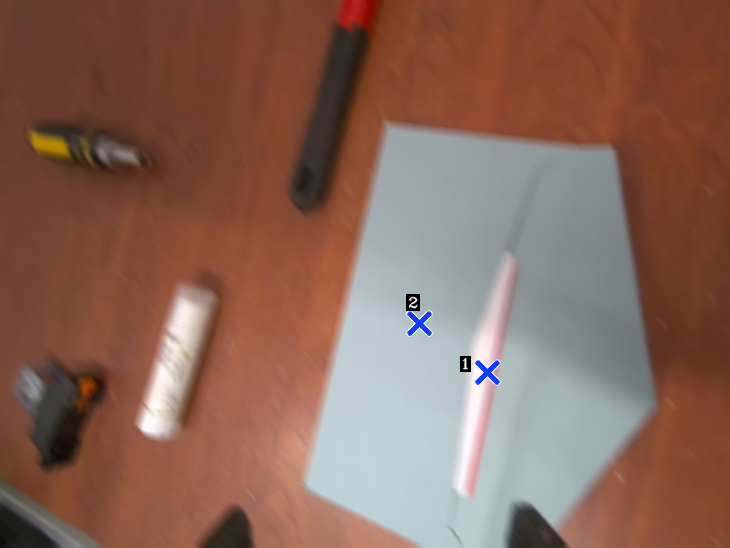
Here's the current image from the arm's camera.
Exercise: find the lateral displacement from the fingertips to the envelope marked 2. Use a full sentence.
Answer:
Measured sideways from the fingers, the position of the envelope marked 2 is 2.7cm right.
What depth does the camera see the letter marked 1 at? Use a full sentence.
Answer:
Relative to the camera, the letter marked 1 sits at a depth of 22.3cm.
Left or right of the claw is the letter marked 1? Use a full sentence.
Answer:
The letter marked 1 is positioned to the gripper's right.
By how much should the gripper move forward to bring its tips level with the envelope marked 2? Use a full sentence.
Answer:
In the pointing direction, the distance still to close between the jaws and the envelope marked 2 is 14.5cm.
